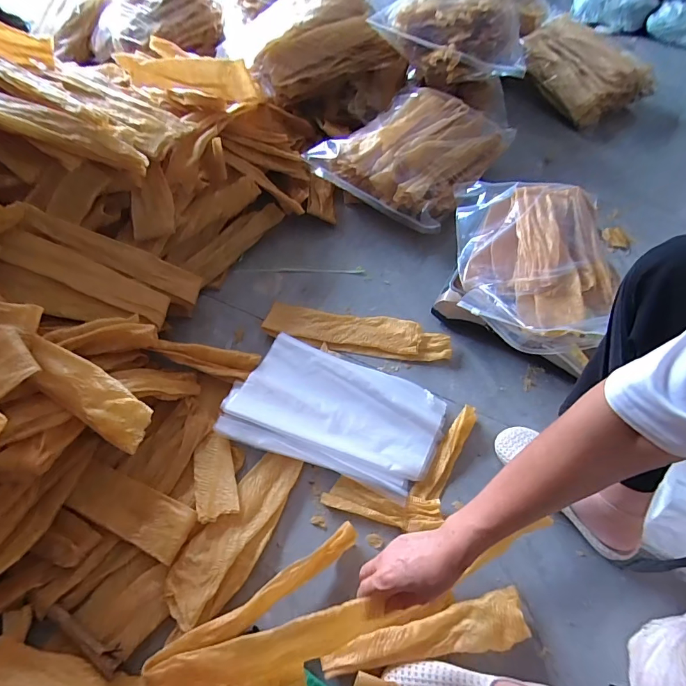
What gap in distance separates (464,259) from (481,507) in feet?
1.662

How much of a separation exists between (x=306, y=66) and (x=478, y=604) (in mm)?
1232

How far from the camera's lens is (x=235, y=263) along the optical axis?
37.08 inches

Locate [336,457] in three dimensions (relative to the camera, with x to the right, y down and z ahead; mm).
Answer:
(-11, 189, 669)

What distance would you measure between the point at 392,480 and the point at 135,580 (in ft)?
1.301

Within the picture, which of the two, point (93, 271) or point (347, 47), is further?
point (347, 47)

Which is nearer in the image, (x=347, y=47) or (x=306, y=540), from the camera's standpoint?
(x=306, y=540)

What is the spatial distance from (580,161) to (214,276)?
1072 millimetres

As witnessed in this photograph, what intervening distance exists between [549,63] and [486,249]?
92.2 cm

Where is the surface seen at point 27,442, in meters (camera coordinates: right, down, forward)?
(-0.413, 0.131, 0.533)

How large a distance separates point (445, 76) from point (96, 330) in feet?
3.501

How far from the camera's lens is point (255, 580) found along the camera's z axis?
1.899 ft

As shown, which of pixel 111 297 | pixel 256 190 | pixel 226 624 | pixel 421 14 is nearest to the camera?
pixel 226 624

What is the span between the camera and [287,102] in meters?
1.094

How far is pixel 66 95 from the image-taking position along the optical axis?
0.730 metres

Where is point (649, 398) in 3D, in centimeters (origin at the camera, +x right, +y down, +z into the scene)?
(23.2, 4.2, 30.5)

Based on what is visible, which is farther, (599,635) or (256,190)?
(256,190)

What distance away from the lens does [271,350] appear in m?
0.757

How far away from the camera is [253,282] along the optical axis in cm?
91.6

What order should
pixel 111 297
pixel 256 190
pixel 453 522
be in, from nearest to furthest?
pixel 453 522, pixel 111 297, pixel 256 190

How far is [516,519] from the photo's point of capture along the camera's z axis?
39.4 cm

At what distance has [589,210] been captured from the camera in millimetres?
847

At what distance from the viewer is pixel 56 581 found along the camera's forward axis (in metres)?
0.560
